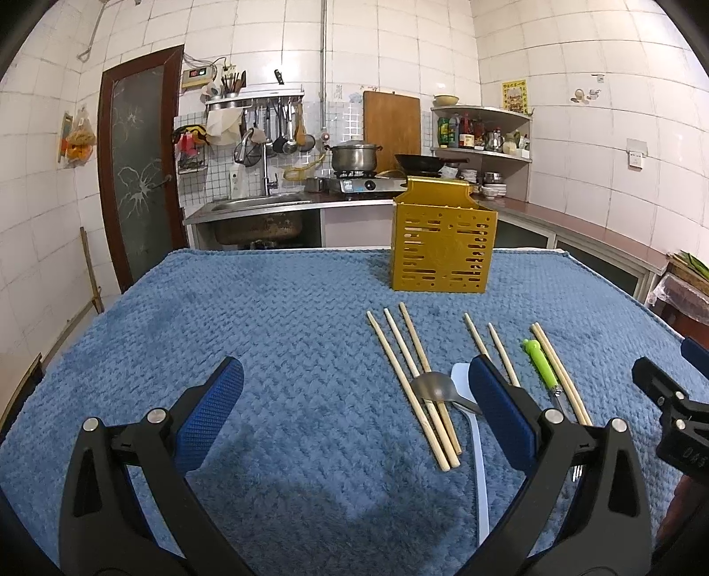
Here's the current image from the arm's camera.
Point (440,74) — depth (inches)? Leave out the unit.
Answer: 61.7
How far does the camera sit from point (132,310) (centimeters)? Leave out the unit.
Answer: 31.9
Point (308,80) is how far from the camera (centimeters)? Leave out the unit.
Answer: 135.4
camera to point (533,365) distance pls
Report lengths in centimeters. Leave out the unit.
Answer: 24.3
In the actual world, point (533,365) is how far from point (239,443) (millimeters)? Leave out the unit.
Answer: 294
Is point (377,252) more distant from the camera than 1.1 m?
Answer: Nope.
